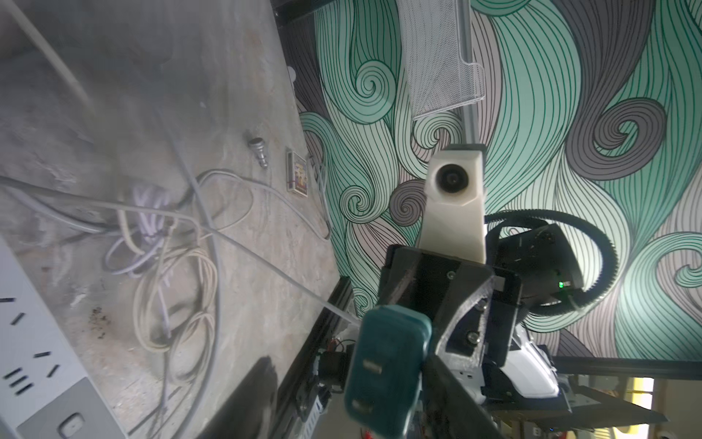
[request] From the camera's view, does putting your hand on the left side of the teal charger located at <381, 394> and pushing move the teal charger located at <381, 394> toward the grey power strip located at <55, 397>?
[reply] No
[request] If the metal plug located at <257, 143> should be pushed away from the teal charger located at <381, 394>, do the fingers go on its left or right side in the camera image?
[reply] Right
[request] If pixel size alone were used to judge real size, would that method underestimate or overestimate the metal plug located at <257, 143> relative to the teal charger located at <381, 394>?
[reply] Underestimate
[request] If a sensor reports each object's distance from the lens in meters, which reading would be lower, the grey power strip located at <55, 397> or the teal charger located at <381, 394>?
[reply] The teal charger
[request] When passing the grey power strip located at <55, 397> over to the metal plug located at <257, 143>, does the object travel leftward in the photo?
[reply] No
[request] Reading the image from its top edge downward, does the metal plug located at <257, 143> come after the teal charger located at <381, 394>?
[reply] No
